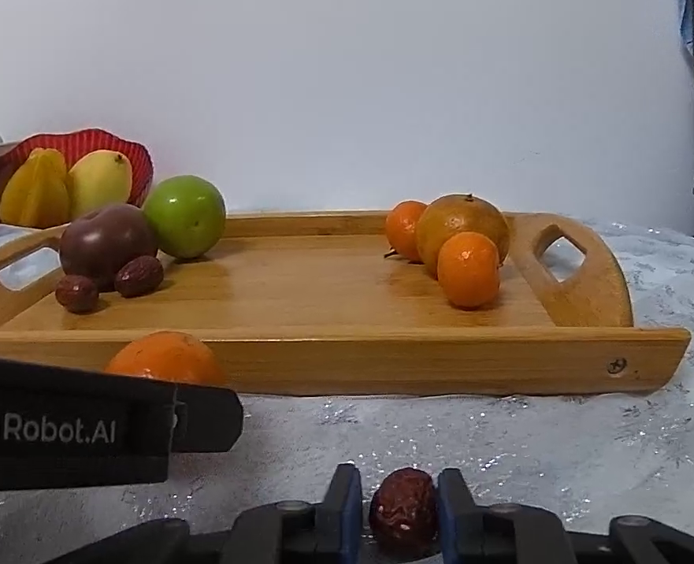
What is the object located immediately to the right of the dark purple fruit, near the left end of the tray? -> A green apple or similar round green fruit
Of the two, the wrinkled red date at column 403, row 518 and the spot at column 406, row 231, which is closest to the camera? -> the wrinkled red date at column 403, row 518
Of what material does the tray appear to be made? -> Wood or bamboo
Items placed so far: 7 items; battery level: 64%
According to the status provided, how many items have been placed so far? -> 7 items
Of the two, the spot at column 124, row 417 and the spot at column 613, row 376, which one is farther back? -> the spot at column 613, row 376
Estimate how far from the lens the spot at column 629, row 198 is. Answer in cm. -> 72.2 cm
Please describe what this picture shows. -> A robotic gripper holds a wrinkled red date in front of a tray bearing assorted fruits, with more fruit in a red container behind it on the left.
